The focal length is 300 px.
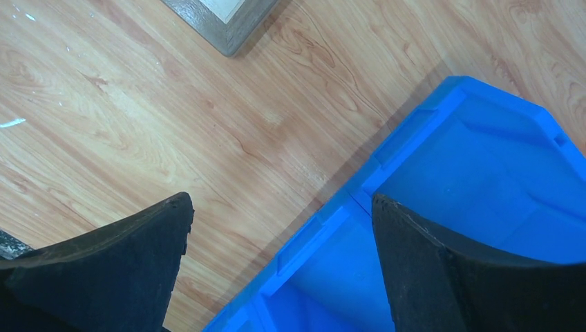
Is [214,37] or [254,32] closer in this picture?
[214,37]

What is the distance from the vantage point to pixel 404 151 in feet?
0.918

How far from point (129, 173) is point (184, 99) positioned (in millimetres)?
103

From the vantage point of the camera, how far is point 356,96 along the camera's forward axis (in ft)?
1.039

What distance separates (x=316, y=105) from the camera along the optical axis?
0.316 meters

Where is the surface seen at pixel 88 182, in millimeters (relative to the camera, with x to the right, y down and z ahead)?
(-218, 20, 319)

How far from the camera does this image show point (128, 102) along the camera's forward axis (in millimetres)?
299

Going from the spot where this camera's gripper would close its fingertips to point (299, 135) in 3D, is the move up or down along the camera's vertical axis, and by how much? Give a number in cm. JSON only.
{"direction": "up", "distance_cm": 4.9}

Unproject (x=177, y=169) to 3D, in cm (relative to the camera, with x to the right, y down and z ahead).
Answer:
(-12.2, 0.5, 32.3)

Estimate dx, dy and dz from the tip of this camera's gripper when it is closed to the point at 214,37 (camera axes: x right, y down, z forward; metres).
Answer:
(-0.062, -0.132, 0.117)

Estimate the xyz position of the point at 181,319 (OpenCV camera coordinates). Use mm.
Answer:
(-140, 200, 379)

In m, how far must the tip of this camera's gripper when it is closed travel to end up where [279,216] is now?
0.205

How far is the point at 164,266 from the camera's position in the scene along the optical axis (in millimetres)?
116

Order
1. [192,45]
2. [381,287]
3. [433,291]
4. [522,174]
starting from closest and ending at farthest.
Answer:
[433,291]
[192,45]
[522,174]
[381,287]

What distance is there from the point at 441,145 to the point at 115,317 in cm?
34.4

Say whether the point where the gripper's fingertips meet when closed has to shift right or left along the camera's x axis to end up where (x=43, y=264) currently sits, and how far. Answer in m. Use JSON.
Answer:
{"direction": "left", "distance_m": 0.045}

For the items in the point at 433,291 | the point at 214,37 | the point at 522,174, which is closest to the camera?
the point at 433,291

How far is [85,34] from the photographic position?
278mm

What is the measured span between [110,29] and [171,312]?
331 millimetres

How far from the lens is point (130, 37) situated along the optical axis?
0.282 m

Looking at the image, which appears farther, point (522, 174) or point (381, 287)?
point (381, 287)

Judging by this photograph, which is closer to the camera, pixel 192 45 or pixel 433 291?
pixel 433 291

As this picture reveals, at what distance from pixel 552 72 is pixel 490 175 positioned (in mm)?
129

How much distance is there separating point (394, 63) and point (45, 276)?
323mm

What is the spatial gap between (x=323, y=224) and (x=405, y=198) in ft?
0.392

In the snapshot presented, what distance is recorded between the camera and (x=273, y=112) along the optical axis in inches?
12.38

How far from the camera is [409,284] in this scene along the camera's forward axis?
9.9 centimetres
